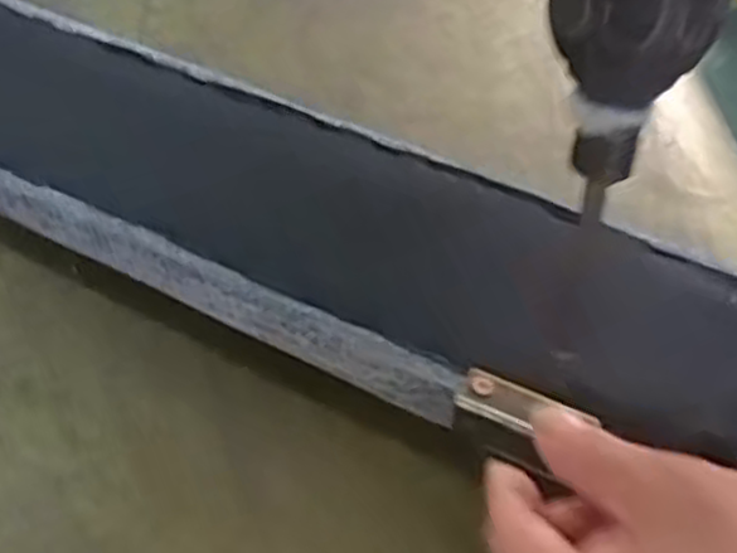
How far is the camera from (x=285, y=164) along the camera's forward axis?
0.429 metres

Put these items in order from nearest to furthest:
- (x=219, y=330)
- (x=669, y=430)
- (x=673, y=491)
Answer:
1. (x=673, y=491)
2. (x=669, y=430)
3. (x=219, y=330)

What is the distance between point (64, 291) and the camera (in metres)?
0.403

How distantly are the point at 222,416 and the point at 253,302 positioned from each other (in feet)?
0.161

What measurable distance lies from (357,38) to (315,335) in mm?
272

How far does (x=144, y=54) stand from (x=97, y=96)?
34mm

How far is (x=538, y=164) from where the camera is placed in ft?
1.636

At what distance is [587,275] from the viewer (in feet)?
1.286

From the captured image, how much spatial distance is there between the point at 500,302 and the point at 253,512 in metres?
0.131

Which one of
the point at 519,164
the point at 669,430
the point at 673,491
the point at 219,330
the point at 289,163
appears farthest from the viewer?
the point at 519,164

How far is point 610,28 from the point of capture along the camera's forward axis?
21.9cm

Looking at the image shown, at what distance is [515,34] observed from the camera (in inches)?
22.53

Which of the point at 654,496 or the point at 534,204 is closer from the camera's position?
the point at 654,496

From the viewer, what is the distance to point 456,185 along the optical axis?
0.424 metres

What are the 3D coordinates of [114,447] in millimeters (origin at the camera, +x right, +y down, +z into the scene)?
(-103, 69, 361)

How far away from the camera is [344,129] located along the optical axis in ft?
1.464

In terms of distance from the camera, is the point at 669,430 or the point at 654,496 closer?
the point at 654,496

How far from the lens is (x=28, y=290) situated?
403 mm

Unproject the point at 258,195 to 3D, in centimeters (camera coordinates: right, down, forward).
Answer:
(-5.1, -3.8, 41.3)

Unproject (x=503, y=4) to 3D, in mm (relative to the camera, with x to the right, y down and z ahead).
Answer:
(90, -182, 597)

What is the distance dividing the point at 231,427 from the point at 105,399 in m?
0.056

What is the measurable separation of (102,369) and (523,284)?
0.185 meters
